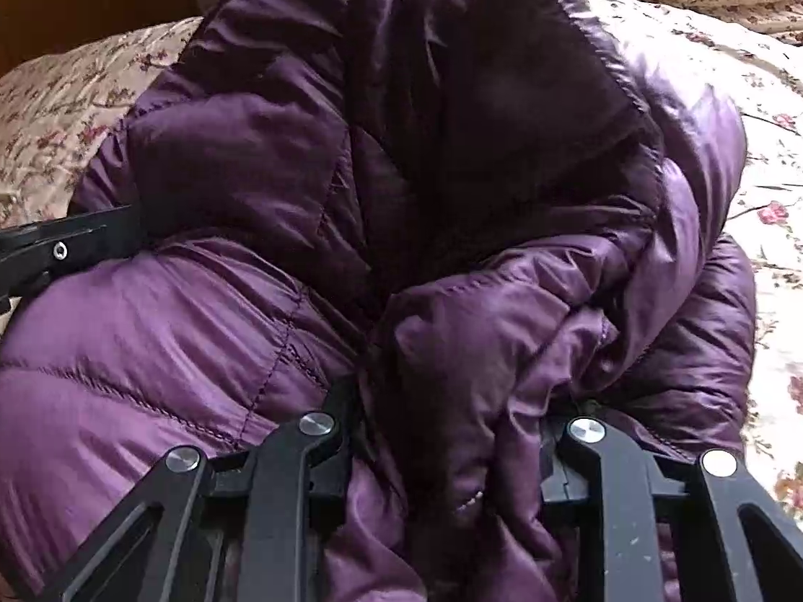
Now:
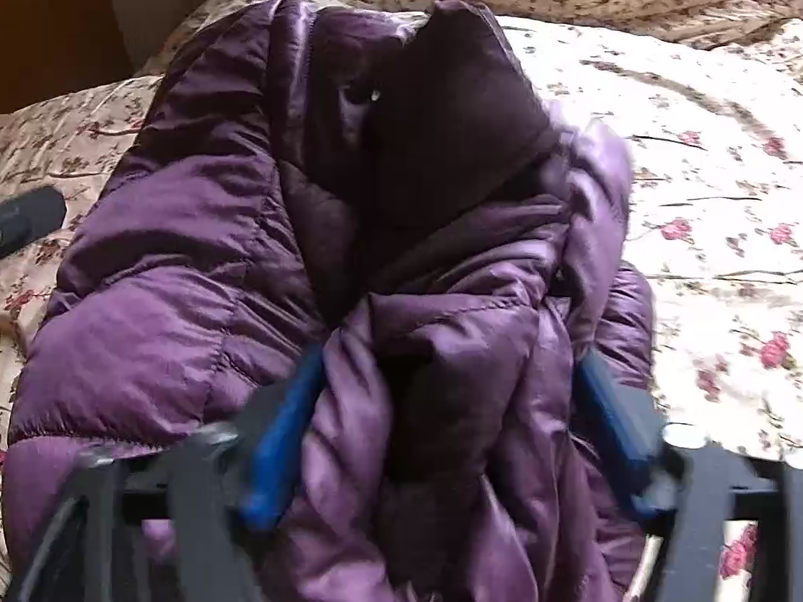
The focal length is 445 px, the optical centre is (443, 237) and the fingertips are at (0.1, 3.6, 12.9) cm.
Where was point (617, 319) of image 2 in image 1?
[715, 297]
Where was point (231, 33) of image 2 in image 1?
out of view
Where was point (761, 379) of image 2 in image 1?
out of view
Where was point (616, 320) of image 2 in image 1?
[714, 297]
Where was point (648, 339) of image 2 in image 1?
[751, 325]
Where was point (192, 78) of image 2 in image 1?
out of view
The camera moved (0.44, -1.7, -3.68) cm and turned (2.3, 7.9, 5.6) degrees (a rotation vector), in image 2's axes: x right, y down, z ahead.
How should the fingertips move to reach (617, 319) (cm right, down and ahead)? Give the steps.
Same point in image 1: (715, 297)
Lens distortion: too large to triangulate
Estimated depth ≈ 18.5 cm
Right of the camera ≈ 7.7 cm
Down from the camera ≈ 3.7 cm
From the fingertips = (right, down, depth) - fingertips = (7.7, 3.7, 18.5) - (0.1, 3.6, 12.9) = (7.6, 0.1, 5.6) cm
Between the fingers? no
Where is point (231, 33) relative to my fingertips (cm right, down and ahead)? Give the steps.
Same point in image 1: out of view, so can't triangulate
Estimated depth ≈ 16.2 cm
Right of the camera ≈ -9.2 cm
Down from the camera ≈ -8.9 cm
From the fingertips = (right, down, depth) - fingertips = (-9.2, -8.9, 16.2) - (0.1, 3.6, 12.9) = (-9.3, -12.5, 3.3) cm
Between the fingers? no
